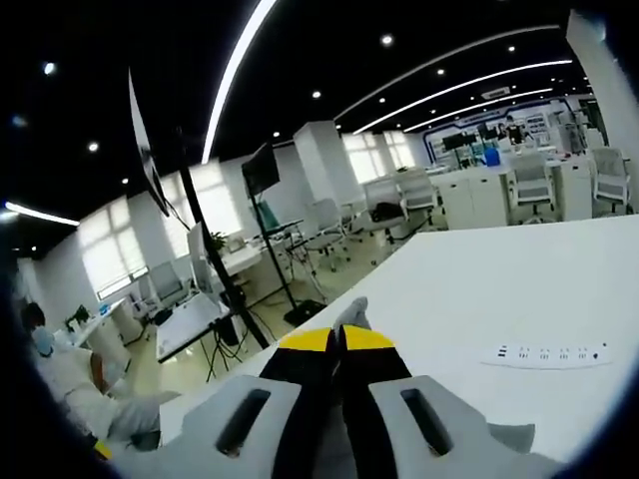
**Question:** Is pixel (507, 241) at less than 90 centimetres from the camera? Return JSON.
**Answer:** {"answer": true}

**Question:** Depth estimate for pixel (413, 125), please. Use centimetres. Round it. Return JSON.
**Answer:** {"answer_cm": 519}

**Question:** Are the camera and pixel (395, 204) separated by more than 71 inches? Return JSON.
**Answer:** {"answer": true}

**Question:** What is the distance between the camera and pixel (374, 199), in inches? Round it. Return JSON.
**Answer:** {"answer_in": 108}

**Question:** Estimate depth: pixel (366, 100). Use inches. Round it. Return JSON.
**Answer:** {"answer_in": 158}

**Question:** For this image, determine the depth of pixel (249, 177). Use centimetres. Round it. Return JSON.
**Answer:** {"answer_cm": 172}

